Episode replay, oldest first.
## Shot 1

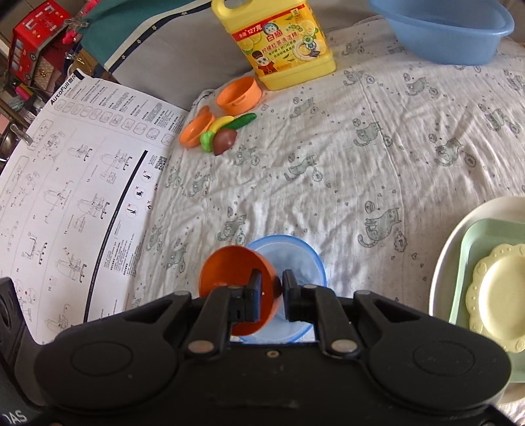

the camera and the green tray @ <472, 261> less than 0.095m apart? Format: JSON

{"value": false}

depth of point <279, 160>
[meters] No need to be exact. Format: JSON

{"value_m": 0.34}

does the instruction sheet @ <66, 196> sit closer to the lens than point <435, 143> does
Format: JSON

{"value": false}

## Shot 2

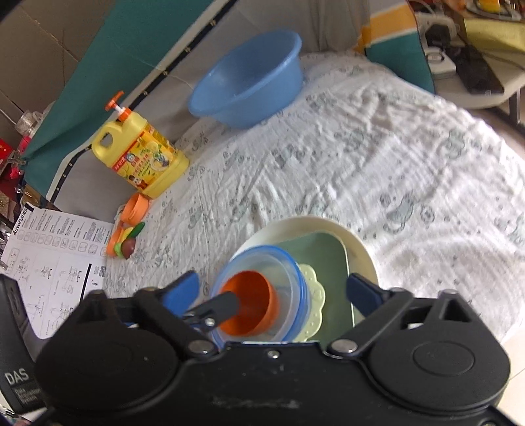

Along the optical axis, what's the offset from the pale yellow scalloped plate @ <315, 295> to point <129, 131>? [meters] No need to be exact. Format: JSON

{"value_m": 0.23}

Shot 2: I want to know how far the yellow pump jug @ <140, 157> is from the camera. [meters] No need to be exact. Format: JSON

{"value_m": 0.48}

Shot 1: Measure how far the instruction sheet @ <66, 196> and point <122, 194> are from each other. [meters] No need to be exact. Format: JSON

{"value_m": 0.15}

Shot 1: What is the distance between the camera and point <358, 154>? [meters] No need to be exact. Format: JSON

{"value_m": 0.28}

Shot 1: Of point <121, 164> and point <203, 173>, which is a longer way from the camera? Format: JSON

{"value": "point <121, 164>"}

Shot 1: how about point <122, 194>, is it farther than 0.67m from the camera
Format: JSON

{"value": false}

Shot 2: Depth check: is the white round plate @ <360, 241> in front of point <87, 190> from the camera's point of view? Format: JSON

{"value": true}

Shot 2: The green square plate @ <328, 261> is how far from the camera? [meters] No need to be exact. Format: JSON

{"value_m": 0.22}

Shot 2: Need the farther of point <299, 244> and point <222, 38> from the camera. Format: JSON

{"value": "point <222, 38>"}

